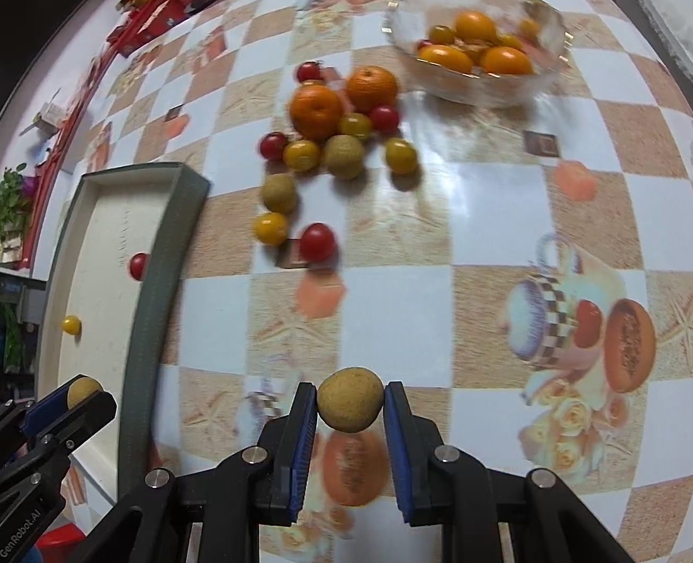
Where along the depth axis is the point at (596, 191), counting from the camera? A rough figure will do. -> 15 cm or so.
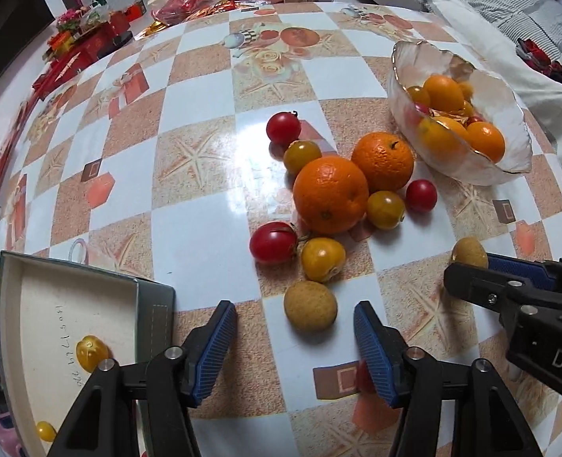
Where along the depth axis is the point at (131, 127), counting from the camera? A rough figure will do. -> 17 cm or so.
